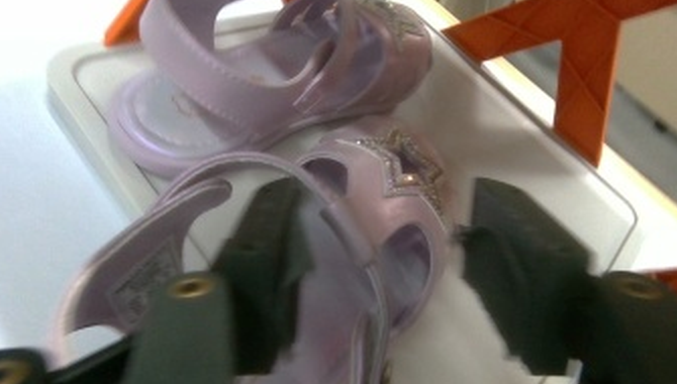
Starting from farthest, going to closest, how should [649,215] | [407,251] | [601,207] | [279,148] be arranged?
[649,215], [601,207], [279,148], [407,251]

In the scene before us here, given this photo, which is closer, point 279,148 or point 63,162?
point 63,162

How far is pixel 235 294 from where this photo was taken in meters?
0.070

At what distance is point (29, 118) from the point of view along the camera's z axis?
0.577 feet

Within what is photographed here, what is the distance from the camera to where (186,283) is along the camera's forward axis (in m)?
0.068

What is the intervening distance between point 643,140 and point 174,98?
8.554ft

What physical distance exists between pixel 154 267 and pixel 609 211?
10.55 inches

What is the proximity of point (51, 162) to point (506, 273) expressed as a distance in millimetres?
168

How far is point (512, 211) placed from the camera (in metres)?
0.084

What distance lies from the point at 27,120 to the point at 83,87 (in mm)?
24

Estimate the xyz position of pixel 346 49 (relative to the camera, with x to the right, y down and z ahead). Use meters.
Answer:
(0.003, -0.055, 0.169)

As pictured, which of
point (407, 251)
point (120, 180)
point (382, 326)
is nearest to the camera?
point (382, 326)

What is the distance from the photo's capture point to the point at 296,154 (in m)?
0.203

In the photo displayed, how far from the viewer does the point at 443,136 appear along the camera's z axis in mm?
255

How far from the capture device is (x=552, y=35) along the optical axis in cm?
27.9

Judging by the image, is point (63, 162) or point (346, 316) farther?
point (63, 162)

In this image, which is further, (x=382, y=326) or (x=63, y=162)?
(x=63, y=162)

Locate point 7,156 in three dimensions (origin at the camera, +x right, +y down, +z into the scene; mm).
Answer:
(-123, -13, 164)

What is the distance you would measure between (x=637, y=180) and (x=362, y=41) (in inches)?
9.70

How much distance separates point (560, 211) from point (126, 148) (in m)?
0.228

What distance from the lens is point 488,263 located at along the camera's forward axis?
0.296ft

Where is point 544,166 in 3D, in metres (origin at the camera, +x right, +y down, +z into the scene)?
(0.130, -0.016, 0.274)

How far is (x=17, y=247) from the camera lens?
0.484 feet
